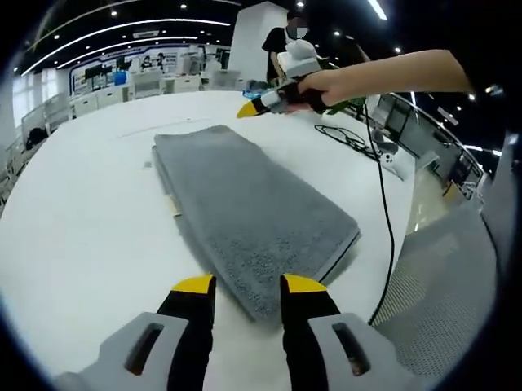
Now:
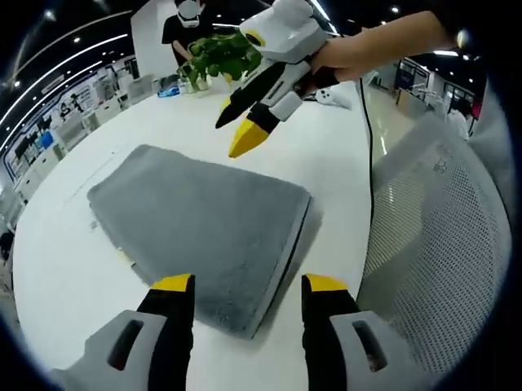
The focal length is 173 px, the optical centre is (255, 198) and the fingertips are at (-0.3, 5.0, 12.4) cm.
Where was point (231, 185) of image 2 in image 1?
[296, 193]
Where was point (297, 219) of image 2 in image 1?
[343, 244]
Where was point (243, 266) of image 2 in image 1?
[289, 260]
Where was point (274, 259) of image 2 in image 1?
[317, 266]
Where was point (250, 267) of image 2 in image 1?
[295, 264]
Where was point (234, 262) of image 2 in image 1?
[282, 253]
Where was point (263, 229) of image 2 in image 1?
[316, 239]
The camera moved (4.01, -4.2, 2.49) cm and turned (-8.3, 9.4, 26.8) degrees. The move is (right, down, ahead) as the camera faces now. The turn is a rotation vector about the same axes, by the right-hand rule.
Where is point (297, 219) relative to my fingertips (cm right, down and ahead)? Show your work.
Match in image 1: (343, 244)
Lens distortion: large, but it has little effect on this depth
Corrected for the turn = (343, 244) rotated by (8.3, -9.4, -26.8) degrees = (314, 182)
Shift in y = 182 - 219 = -37 px
Pixels from centre = 182 - 198 = -16 px
Depth = (focal length * move down - pixels from centre * move ahead) / shift = (173 * (-4.2) - (-16) * 2.49) / (-37) = (-726.6 - (-39.84)) / (-37) = -686.76 / (-37) = 18.6 cm
Right of the camera ≈ 4.6 cm
Down from the camera ≈ 2.4 cm
Offset = (right, down, depth) - fingertips = (4.6, 2.4, 18.6) - (-0.3, 5.0, 12.4) = (4.9, -2.6, 6.2) cm
If I closed now, would that point be between the fingertips? no
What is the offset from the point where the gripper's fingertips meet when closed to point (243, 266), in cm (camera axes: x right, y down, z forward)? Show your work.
Match in image 1: (289, 260)
Lens distortion: small
Corrected for the turn = (289, 260) rotated by (8.3, -9.4, -26.8) degrees = (278, 218)
Shift in y = 218 - 266 = -48 px
Pixels from centre = 218 - 198 = 20 px
Depth = (focal length * move down - pixels from centre * move ahead) / shift = (173 * (-4.2) - 20 * 2.49) / (-48) = (-726.6 - 49.8) / (-48) = -776.4 / (-48) = 16.2 cm
Right of the camera ≈ -1.2 cm
Down from the camera ≈ 6.8 cm
Offset = (right, down, depth) - fingertips = (-1.2, 6.8, 16.2) - (-0.3, 5.0, 12.4) = (-0.9, 1.8, 3.8) cm
If I closed now, would that point be between the fingertips? no
